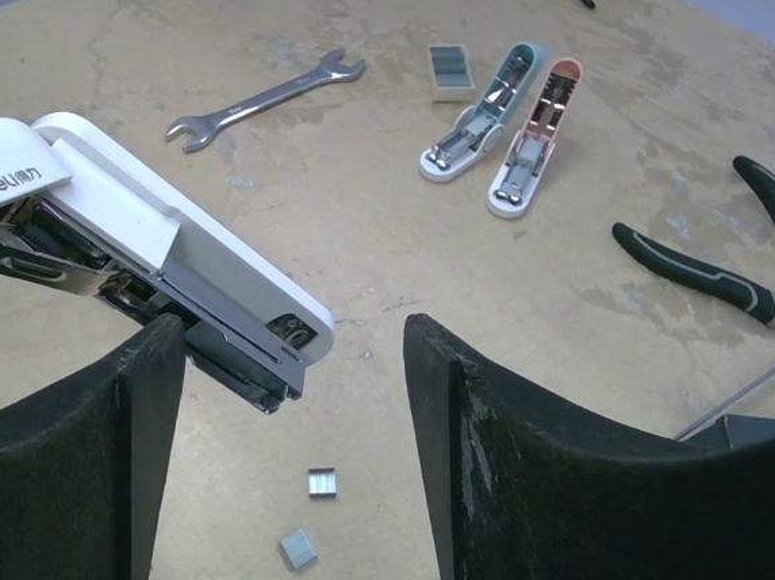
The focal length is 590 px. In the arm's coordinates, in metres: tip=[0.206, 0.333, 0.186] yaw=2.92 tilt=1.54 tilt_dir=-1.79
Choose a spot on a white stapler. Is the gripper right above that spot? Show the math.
White stapler: pixel (64, 218)
Spot straight below the gripper: (296, 362)
Offset right in the picture ≈ -0.049 m
Offset up in the picture ≈ 0.008 m
Picture right, in the arm's axes = (cos(yaw), sin(yaw)) = (cos(2.92), sin(2.92)) = (-0.976, 0.220)
Picture up, in the arm's axes = (-sin(yaw), cos(yaw)) = (-0.220, -0.976)
Move = offset right * picture right + offset up * picture up = -0.049 * (-0.976, 0.220) + 0.008 * (-0.220, -0.976) = (0.046, -0.019) m
Goal = tip + move = (0.206, 0.333) + (0.046, -0.019) = (0.252, 0.314) m
Distance to move = sqrt(0.046^2 + (-0.019)^2) = 0.050 m
Lined up (within 0.02 m)? 0.050 >= 0.02, so no
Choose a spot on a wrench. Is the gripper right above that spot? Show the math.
Wrench: pixel (330, 72)
Spot straight below the gripper: (296, 362)
Offset right in the picture ≈ 0.023 m
Offset up in the picture ≈ 0.334 m
Picture right, in the arm's axes = (cos(yaw), sin(yaw)) = (cos(2.92), sin(2.92)) = (-0.976, 0.220)
Picture up, in the arm's axes = (-sin(yaw), cos(yaw)) = (-0.220, -0.976)
Move = offset right * picture right + offset up * picture up = 0.023 * (-0.976, 0.220) + 0.334 * (-0.220, -0.976) = (-0.096, -0.321) m
Goal = tip + move = (0.206, 0.333) + (-0.096, -0.321) = (0.110, 0.012) m
Distance to move = sqrt((-0.096)^2 + (-0.321)^2) = 0.335 m
Lined up (within 0.02 m)? 0.335 >= 0.02, so no
